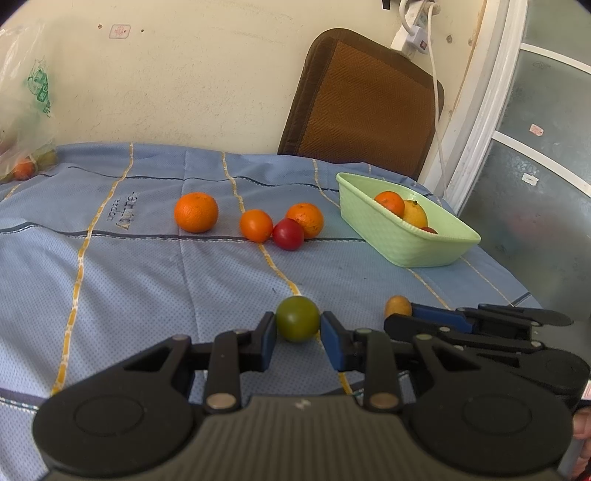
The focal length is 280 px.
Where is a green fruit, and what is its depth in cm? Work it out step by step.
Pixel: (298, 323)
Edges: (295, 343), (299, 295)
Apparent size = √((299 - 295)² + (343 - 295)²) = 48 px
Physical size ≈ 2.7 cm
Depth = focal length × physical size / apparent size = 280 × 2.7 / 48 = 15.8 cm
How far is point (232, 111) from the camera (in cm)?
40.3
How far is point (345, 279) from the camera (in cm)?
23.7
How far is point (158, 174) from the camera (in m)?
0.33
